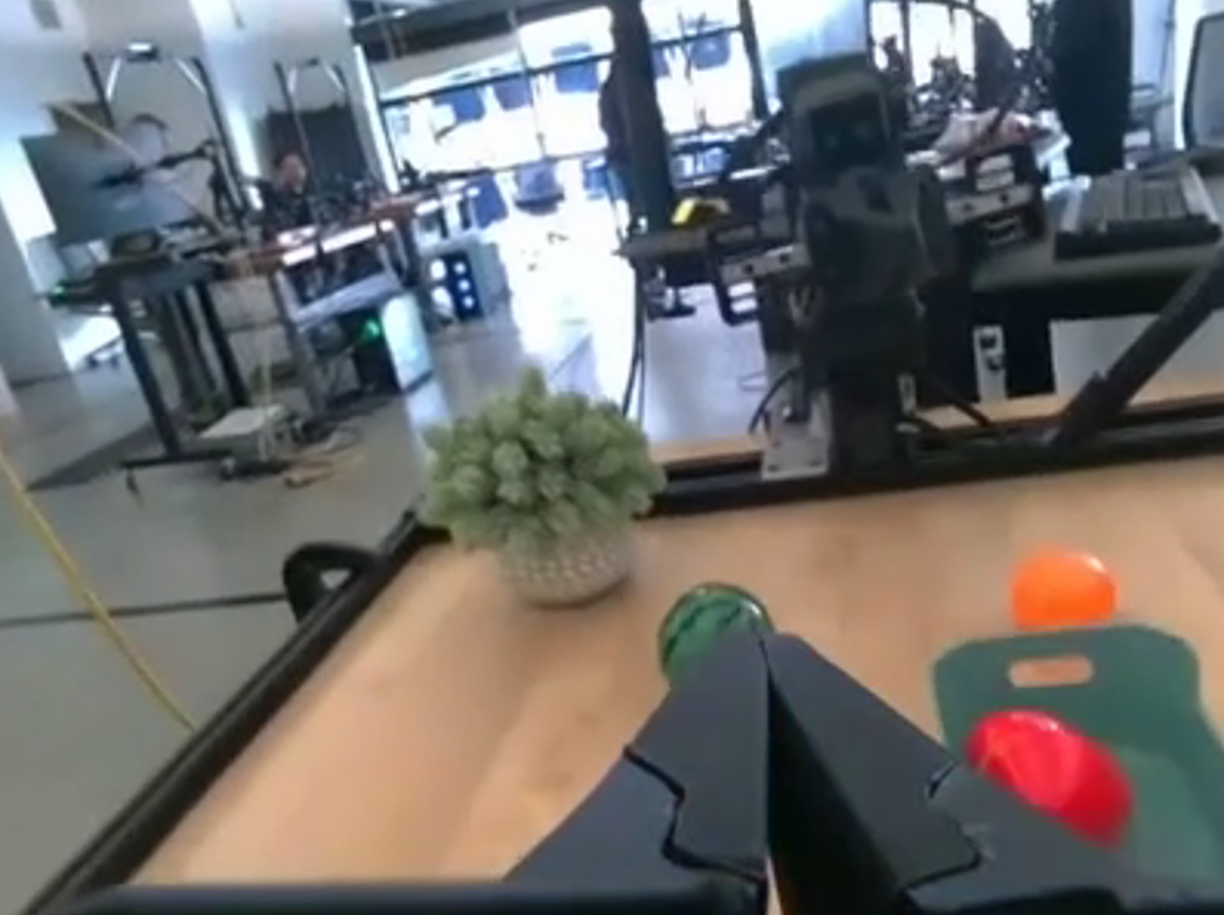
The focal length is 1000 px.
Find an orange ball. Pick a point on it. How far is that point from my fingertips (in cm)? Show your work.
Where the fingertips would meet: at (769, 686), depth ~ 11.0 cm
Orange ball: at (1062, 593), depth ~ 49.7 cm
Forward = object depth - fingertip depth = 49.7 - 11.0 = 38.7 cm
Right of the fingertips ~ 18.2 cm
Down from the fingertips ~ 2.1 cm
Distance = sqrt(forward**2 + right**2 + down**2) = sqrt(38.7**2 + 18.2**2 + 2.1**2) = 42.8 cm
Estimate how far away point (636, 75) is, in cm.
121.5
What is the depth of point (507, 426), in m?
0.60
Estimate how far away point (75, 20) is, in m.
4.66
